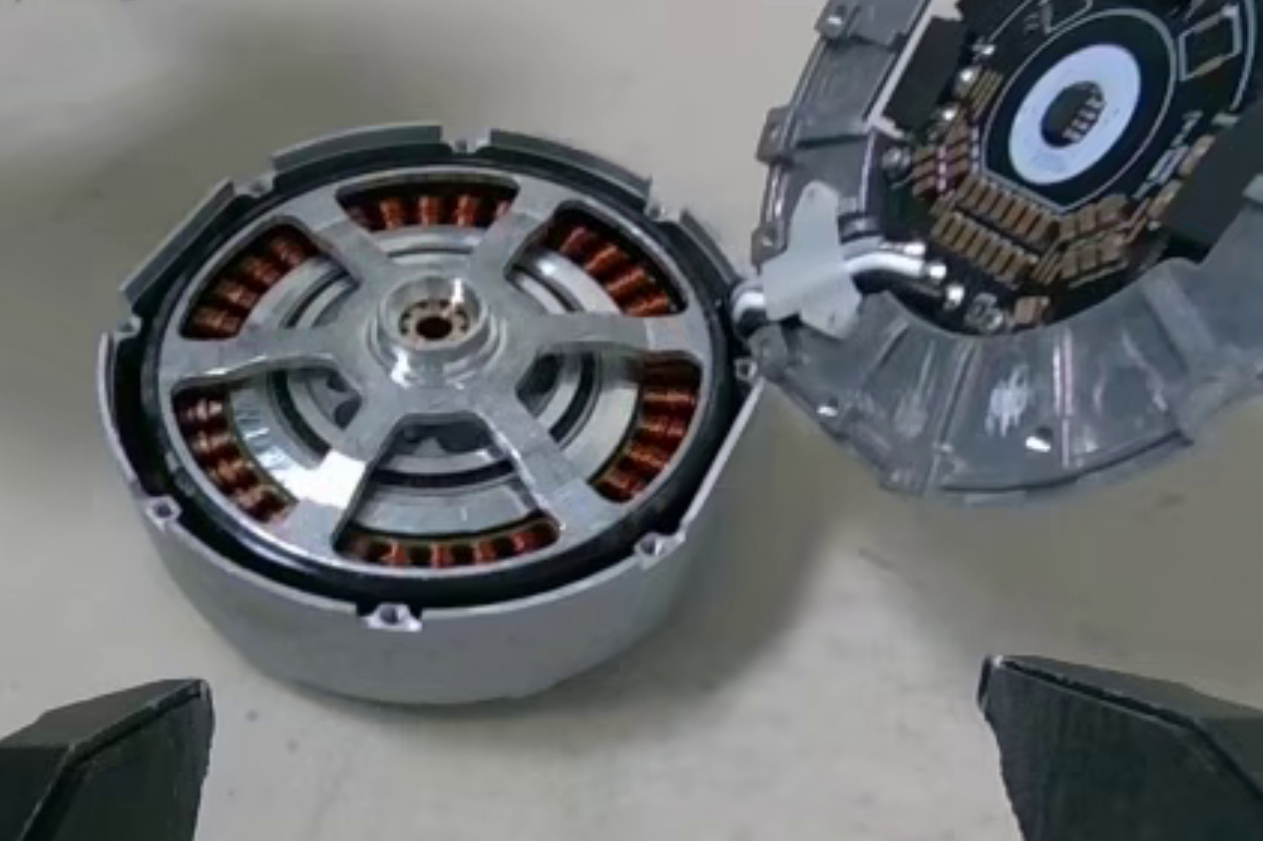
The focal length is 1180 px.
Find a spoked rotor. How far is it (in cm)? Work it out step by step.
Location: (423, 381)
Endpoints: (142, 496), (729, 330)
Size in pixels = sqrt((729 - 142)^2 + (496 - 330)^2) = 610 px
Physical size ≈ 8.7 cm
Distance = focal length * physical size / size in pixels = 1180 * 8.7 / 610 = 16.8 cm
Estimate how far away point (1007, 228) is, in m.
0.14
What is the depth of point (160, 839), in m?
0.09
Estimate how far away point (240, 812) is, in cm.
15.9
